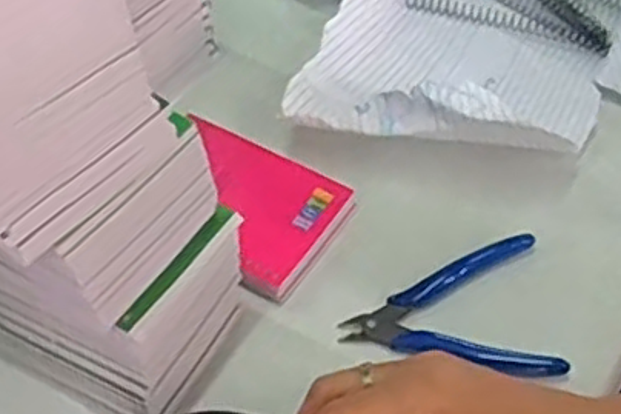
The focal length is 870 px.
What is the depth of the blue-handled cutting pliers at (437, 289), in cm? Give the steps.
Opposite edges: (340, 325), (569, 370)
Physical span parallel to the image plane ≈ 13.8 cm
Span in pixels = √((569 - 340)² + (370 - 325)²) = 233 px
Depth = focal length × physical span / span in pixels = 870 × 13.8 / 233 = 51.5 cm
